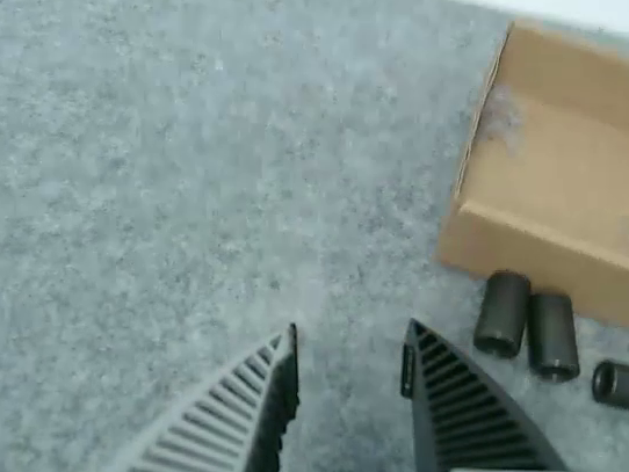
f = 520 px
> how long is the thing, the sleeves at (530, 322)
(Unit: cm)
About 3.4 centimeters.
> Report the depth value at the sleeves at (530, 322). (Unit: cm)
About 20.2 centimeters.
